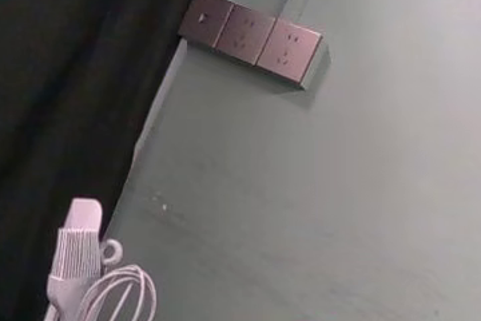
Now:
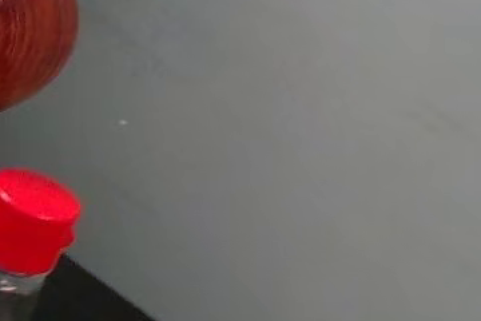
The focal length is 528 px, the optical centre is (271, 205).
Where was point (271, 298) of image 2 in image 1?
out of view
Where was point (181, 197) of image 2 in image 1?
out of view
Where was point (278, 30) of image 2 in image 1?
[412, 288]
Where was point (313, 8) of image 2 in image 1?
[441, 270]
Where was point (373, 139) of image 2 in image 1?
out of view
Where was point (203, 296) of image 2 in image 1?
out of view
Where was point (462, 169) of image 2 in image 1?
out of view
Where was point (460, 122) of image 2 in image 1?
out of view
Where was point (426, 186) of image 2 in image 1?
out of view
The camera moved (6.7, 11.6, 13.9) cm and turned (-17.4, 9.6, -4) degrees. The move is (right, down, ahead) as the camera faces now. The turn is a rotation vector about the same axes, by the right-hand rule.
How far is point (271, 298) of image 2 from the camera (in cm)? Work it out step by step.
In image 1: out of view, so can't triangulate
Depth by eye ≈ 75.3 cm
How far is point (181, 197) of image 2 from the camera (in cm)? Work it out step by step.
In image 1: out of view, so can't triangulate
Depth by eye ≈ 75.7 cm
